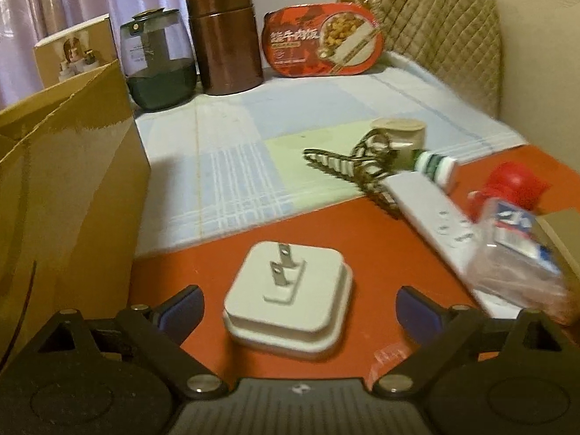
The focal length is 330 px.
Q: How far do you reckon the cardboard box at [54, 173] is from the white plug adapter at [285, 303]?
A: approx. 13.7 cm
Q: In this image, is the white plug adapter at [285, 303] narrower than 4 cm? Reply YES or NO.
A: NO
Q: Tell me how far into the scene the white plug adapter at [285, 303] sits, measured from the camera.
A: approx. 15.7 cm
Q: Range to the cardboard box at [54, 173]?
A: approx. 13.0 cm
